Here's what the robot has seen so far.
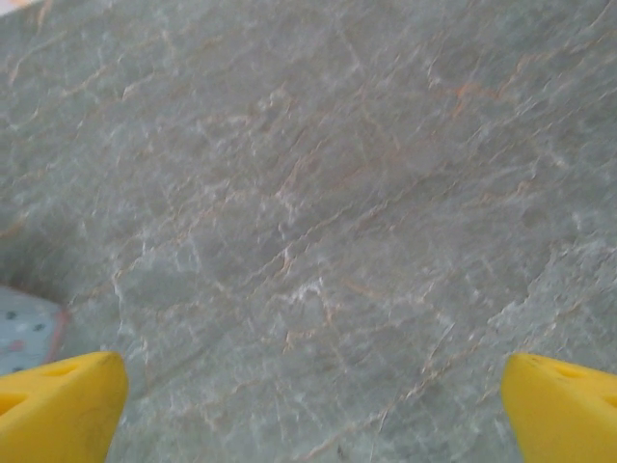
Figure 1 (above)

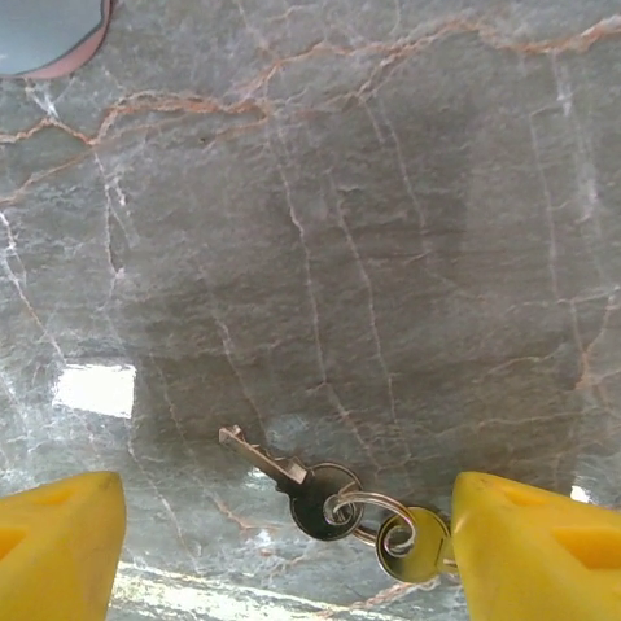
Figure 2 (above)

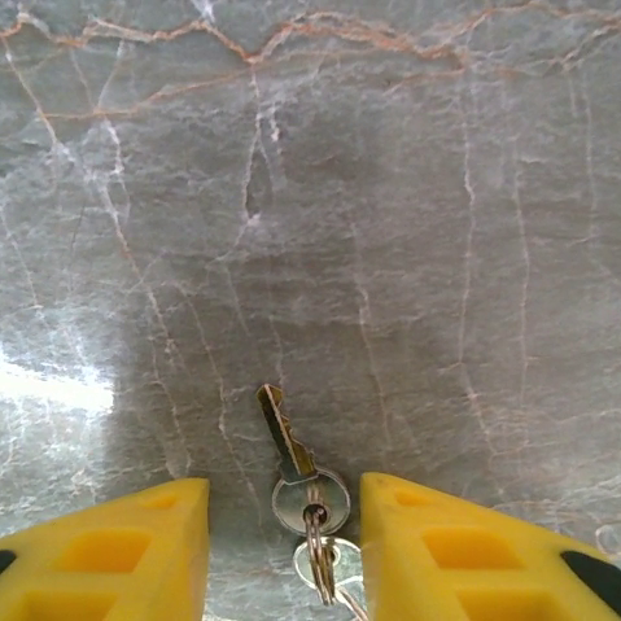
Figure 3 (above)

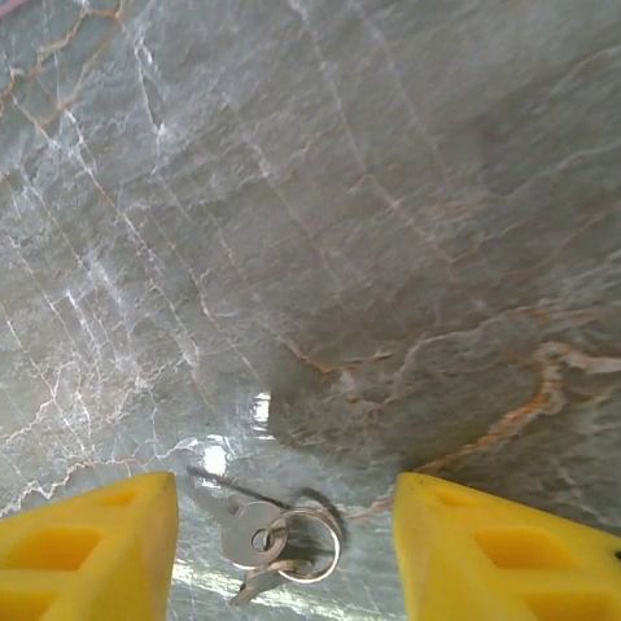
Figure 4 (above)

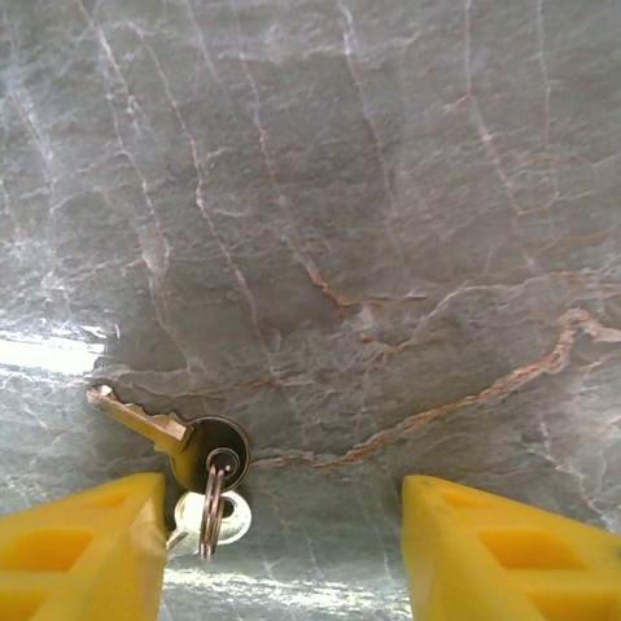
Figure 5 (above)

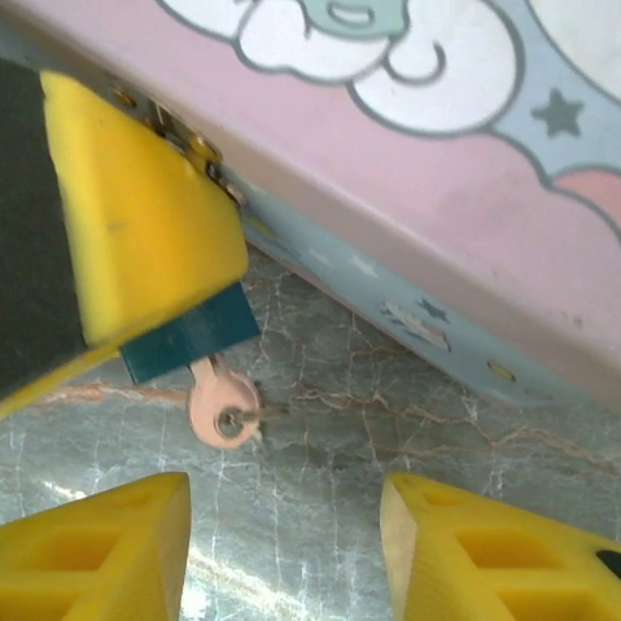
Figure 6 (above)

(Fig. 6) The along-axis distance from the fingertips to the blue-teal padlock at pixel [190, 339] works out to 0.7 centimeters.
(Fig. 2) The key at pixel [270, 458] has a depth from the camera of 9.7 centimeters.
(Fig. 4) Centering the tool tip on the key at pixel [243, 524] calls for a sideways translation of 1.0 centimeters to the left.
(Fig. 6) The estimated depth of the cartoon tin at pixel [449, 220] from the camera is 5.9 centimeters.
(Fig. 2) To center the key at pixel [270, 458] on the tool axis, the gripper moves 0.3 centimeters to the left and 0.4 centimeters up.
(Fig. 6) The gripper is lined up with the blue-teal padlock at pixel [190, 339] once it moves 1.7 centimeters to the left and 2.9 centimeters up.
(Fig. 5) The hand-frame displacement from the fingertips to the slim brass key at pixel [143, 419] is 2.5 centimeters to the left, 1.5 centimeters up and 0.3 centimeters forward.
